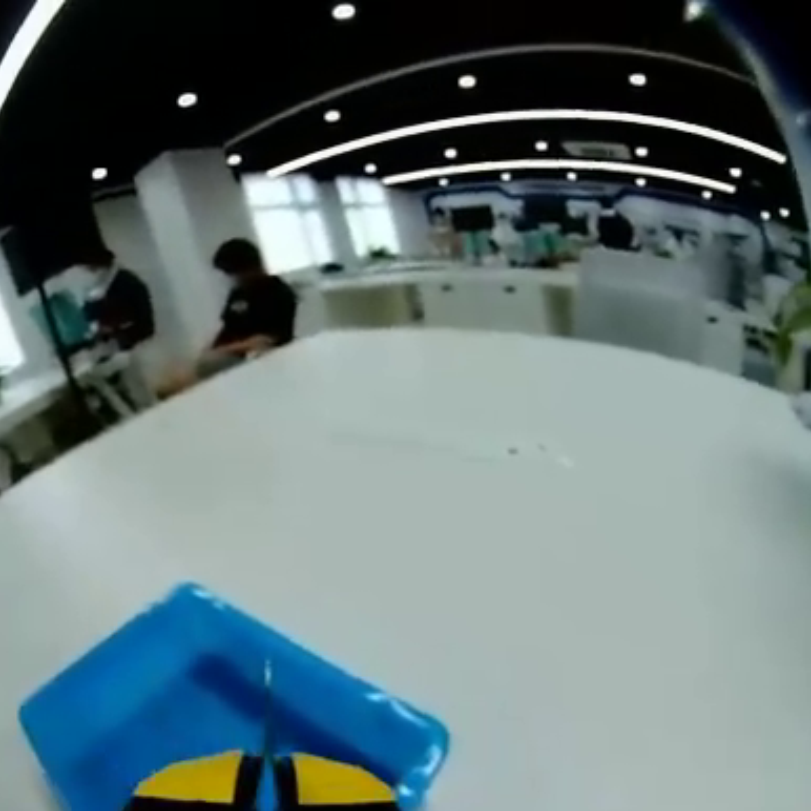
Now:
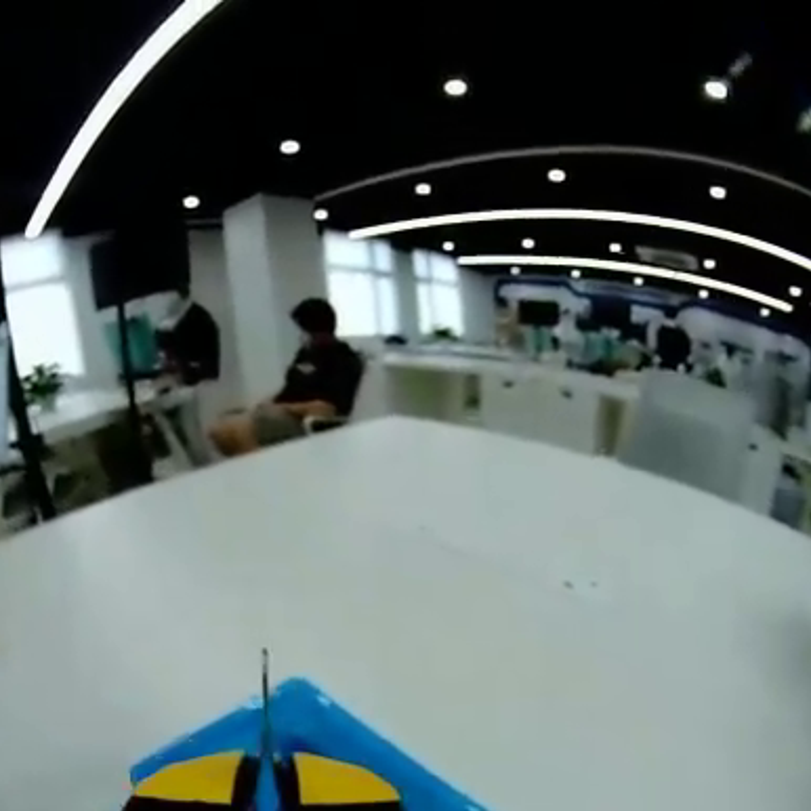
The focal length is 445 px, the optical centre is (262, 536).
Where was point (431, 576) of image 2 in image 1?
[360, 467]
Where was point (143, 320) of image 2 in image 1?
[66, 295]
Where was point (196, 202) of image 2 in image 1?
[104, 173]
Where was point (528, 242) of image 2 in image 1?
[451, 152]
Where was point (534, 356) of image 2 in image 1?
[474, 261]
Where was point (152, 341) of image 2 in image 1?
[81, 313]
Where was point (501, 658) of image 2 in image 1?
[441, 536]
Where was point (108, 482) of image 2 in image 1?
hidden
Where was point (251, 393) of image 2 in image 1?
[191, 344]
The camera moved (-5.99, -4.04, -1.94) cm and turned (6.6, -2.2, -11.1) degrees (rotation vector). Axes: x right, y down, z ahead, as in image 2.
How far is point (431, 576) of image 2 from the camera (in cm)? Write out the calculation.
In image 1: (360, 467)
Lens distortion: too large to triangulate
Depth ≈ 45.1 cm
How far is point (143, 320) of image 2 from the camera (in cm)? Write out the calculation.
In image 1: (66, 295)
Lens distortion: too large to triangulate
Depth ≈ 162.2 cm
